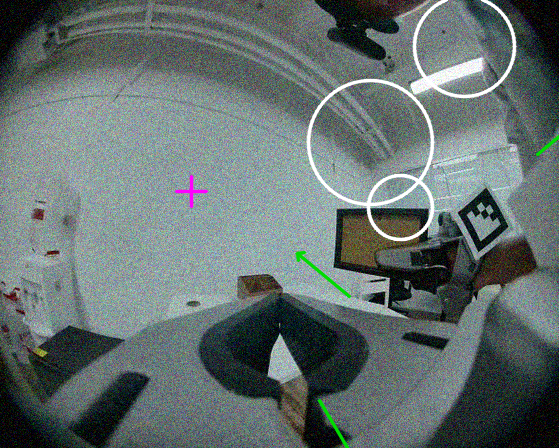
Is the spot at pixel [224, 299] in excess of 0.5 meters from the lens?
Yes.

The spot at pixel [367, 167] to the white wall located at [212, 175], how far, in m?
3.049

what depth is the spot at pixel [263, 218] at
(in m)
1.139

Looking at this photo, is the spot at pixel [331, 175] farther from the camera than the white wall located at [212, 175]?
Yes.

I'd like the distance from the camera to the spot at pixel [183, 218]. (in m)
0.811

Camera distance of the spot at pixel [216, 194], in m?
0.953

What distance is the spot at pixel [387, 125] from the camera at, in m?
2.261

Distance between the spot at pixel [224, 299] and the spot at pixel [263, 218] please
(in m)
0.681

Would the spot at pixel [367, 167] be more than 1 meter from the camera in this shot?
Yes.

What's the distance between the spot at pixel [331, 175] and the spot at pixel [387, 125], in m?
2.338

